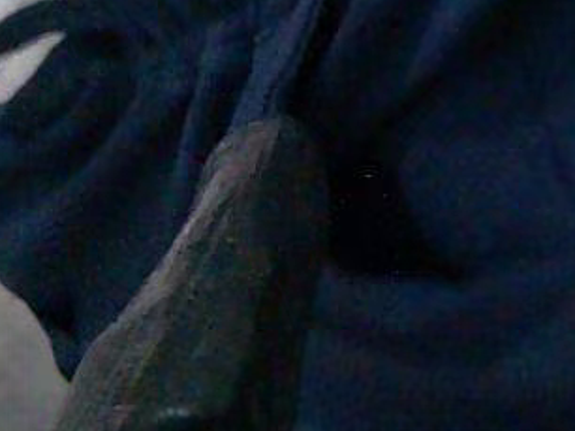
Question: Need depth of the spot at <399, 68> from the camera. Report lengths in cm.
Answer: 10.5 centimeters.

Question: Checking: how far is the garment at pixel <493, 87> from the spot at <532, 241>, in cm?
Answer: 2.2 centimeters

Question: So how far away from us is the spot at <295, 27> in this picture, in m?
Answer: I'd say 0.111 meters.

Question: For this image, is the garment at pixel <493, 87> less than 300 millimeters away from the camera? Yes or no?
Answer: yes

